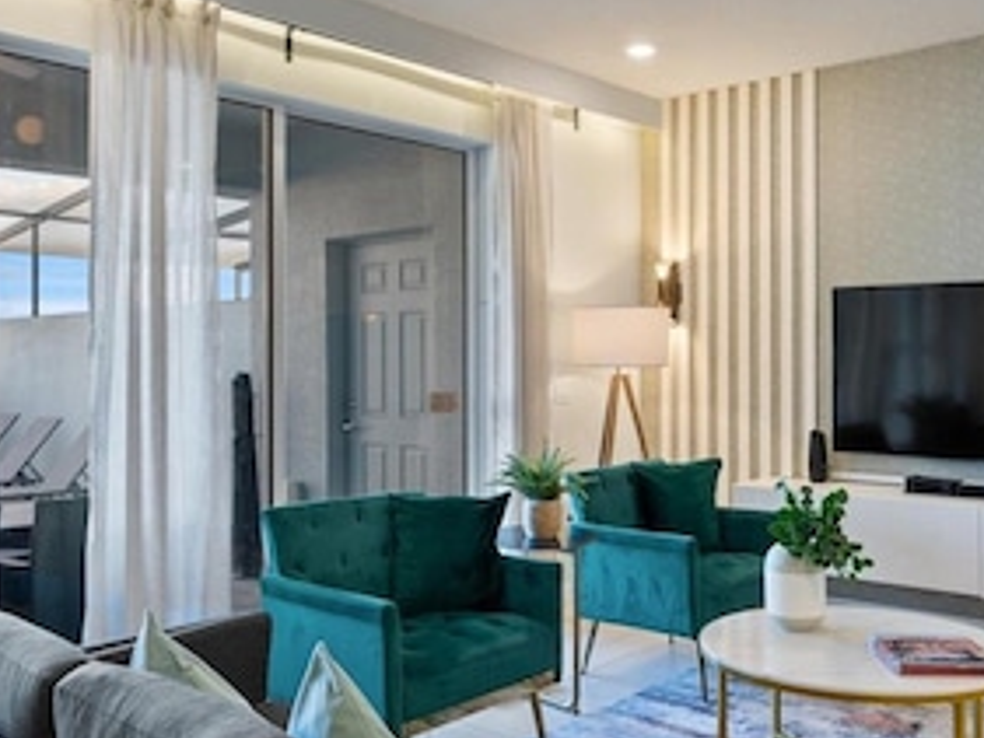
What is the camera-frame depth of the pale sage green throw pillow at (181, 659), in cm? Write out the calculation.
Edges: (144, 615), (246, 704)
Physical size across the view ≈ 26.0 cm
Size in pixels = √((246 − 144)² + (704 − 615)²) = 135 px
Focal length ≈ 1000 px
Distance = focal length × physical size ÷ size in pixels = 1000 × 26.0 ÷ 135 = 192.6 cm
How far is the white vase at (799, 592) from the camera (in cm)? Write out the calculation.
Edges: (787, 549), (787, 628)
Physical size across the view ≈ 24.4 cm
Size in pixels = 628 − 549 = 79 px
Distance = focal length × physical size ÷ size in pixels = 1000 × 24.4 ÷ 79 = 308.9 cm
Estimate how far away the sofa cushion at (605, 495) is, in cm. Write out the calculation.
Edges: (570, 495), (638, 495)
Physical size across the view ≈ 29.5 cm
Size in pixels = 638 − 570 = 68 px
Distance = focal length × physical size ÷ size in pixels = 1000 × 29.5 ÷ 68 = 433.8 cm
